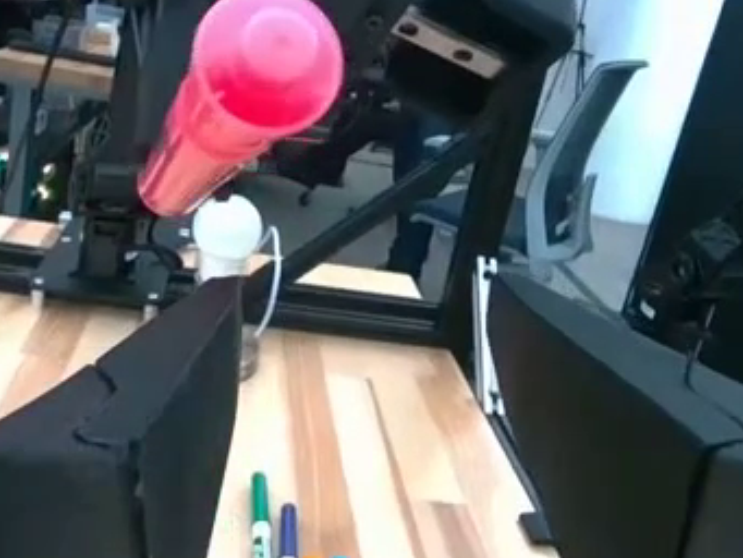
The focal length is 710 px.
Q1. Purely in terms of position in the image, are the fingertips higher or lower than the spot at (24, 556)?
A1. The fingertips are higher in the image.

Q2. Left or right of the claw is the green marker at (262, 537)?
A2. The green marker at (262, 537)? left.

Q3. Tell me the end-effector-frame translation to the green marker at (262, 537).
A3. The gripper should go 3.8 cm to the left, 29.1 cm down and 23.4 cm forward.

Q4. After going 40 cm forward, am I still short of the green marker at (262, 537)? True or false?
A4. false

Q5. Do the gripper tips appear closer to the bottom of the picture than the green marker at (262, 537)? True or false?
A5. False.

